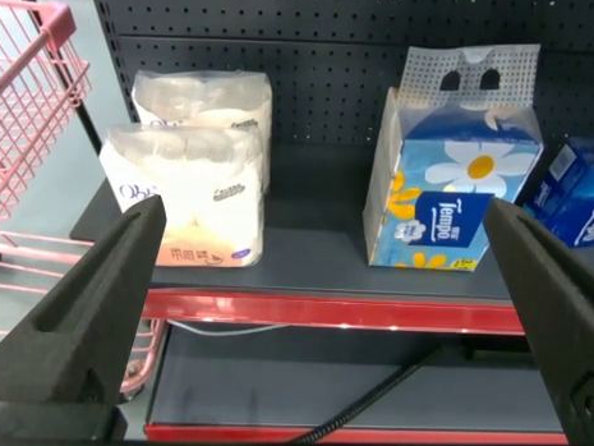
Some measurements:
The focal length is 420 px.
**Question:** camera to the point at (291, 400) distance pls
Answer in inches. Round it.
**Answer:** around 32 in

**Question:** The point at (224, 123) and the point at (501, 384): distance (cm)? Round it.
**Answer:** around 76 cm

